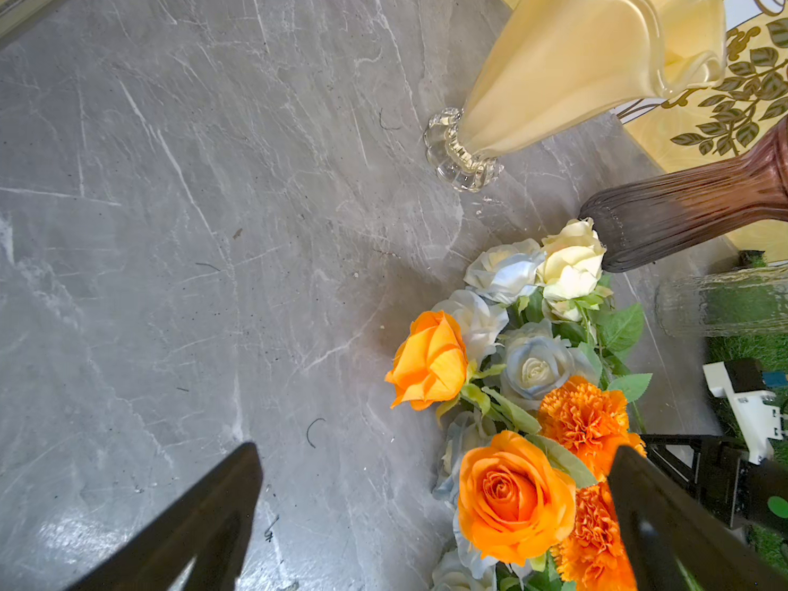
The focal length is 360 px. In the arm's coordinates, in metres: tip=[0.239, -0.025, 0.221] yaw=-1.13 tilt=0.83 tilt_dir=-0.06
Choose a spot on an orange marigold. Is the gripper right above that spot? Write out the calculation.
Orange marigold: pixel (591, 558)
Going straight down, the gripper lands at: (302, 392)
Error right in the picture ~ 0.170 m
Error up in the picture ~ -0.096 m
Picture right, in the arm's axes = (cos(yaw), sin(yaw)) = (cos(-1.13), sin(-1.13)) = (0.427, -0.904)
Picture up, in the arm's axes = (-sin(yaw), cos(yaw)) = (0.904, 0.427)
Move = error right * picture right + error up * picture up = 0.170 * (0.427, -0.904) + (-0.096) * (0.904, 0.427) = (-0.014, -0.195) m
Target = tip + move = (0.239, -0.025) + (-0.014, -0.195) = (0.225, -0.220) m
Distance to move = sqrt((-0.014)**2 + (-0.195)**2) = 0.196 m
Lined up (within 0.02 m)? 0.196 >= 0.02, so no
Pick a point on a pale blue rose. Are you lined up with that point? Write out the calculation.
Pale blue rose: pixel (503, 271)
Going straight down, the gripper lands at: (302, 392)
Error right in the picture ~ 0.163 m
Error up in the picture ~ 0.097 m
Picture right, in the arm's axes = (cos(yaw), sin(yaw)) = (cos(-1.13), sin(-1.13)) = (0.427, -0.904)
Picture up, in the arm's axes = (-sin(yaw), cos(yaw)) = (0.904, 0.427)
Move = error right * picture right + error up * picture up = 0.163 * (0.427, -0.904) + 0.097 * (0.904, 0.427) = (0.157, -0.106) m
Target = tip + move = (0.239, -0.025) + (0.157, -0.106) = (0.396, -0.131) m
Distance to move = sqrt(0.157**2 + (-0.106)**2) = 0.189 m
Lined up (within 0.02 m)? 0.189 >= 0.02, so no
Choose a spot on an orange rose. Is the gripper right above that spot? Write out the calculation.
Orange rose: pixel (517, 496)
Going straight down, the gripper lands at: (302, 392)
Error right in the picture ~ 0.115 m
Error up in the picture ~ -0.054 m
Picture right, in the arm's axes = (cos(yaw), sin(yaw)) = (cos(-1.13), sin(-1.13)) = (0.427, -0.904)
Picture up, in the arm's axes = (-sin(yaw), cos(yaw)) = (0.904, 0.427)
Move = error right * picture right + error up * picture up = 0.115 * (0.427, -0.904) + (-0.054) * (0.904, 0.427) = (0.000, -0.127) m
Target = tip + move = (0.239, -0.025) + (0.000, -0.127) = (0.239, -0.152) m
Distance to move = sqrt(0.000**2 + (-0.127)**2) = 0.127 m
Lined up (within 0.02 m)? 0.127 >= 0.02, so no
